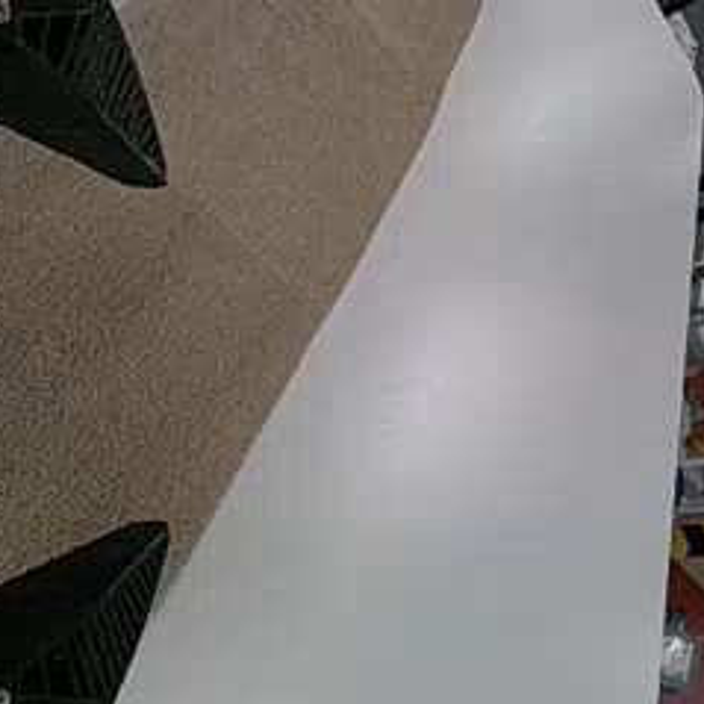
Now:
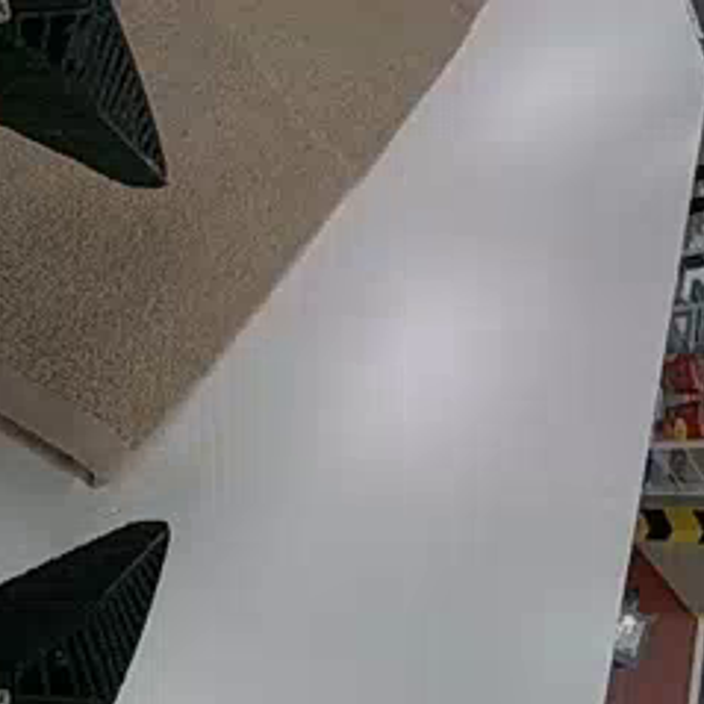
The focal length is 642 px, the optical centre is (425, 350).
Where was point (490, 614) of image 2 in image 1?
[525, 680]
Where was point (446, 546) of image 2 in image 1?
[473, 616]
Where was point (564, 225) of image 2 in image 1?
[568, 268]
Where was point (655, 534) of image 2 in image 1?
[696, 551]
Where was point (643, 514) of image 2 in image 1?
[681, 529]
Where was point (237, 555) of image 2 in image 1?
[260, 655]
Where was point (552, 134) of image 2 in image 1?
[548, 179]
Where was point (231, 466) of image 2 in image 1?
[248, 565]
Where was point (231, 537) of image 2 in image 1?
[253, 638]
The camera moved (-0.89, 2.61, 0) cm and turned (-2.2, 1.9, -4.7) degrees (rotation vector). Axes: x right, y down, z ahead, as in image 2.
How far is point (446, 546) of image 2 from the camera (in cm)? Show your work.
Match in image 1: (473, 616)
Lens distortion: small
With the camera's turn undone = (473, 616) rotated by (2.2, -1.9, 4.7) degrees = (431, 589)
Disparity in y = 589 − 546 = 43 px
Pixels from centre = 589 − 350 = 239 px
Depth = (focal length × move down − pixels from centre × move ahead) ÷ disparity = (642 × 2.61 − 239 × 0) ÷ 43 = (1675.62 − 0) ÷ 43 = 1675.62 ÷ 43 = 39.0 cm
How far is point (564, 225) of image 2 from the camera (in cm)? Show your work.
Match in image 1: (568, 268)
Lens distortion: small
With the camera's turn undone = (568, 268) rotated by (2.2, -1.9, 4.7) degrees = (554, 255)
Disparity in y = 255 − 225 = 30 px
Pixels from centre = 255 − 350 = -95 px
Depth = (focal length × move down − pixels from centre × move ahead) ÷ disparity = (642 × 2.61 − (-95) × 0) ÷ 30 = (1675.62 − 0) ÷ 30 = 1675.62 ÷ 30 = 55.9 cm
